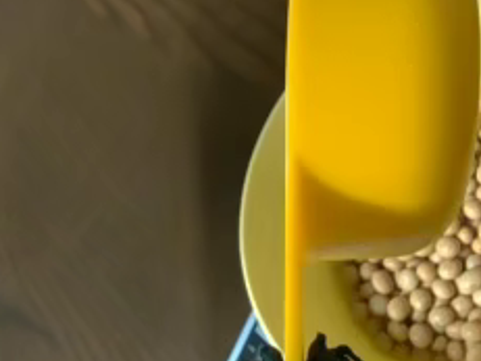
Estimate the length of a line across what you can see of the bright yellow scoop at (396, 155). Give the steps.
Physical span: about 2.8 cm
Endpoints: (288, 151), (471, 158)
Apparent span = sqrt((471 - 288)^2 + (158 - 151)^2) = 183 px
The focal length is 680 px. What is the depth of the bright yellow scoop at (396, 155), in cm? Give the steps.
Depth = focal length * physical span / apparent span = 680 * 2.8 / 183 = 10.4 cm
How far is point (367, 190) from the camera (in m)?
0.097
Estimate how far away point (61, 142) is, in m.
0.458
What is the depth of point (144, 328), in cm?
35.4
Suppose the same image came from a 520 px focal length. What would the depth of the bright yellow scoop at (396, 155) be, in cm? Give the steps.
Depth = focal length * physical span / apparent span = 520 * 2.8 / 183 = 8.0 cm
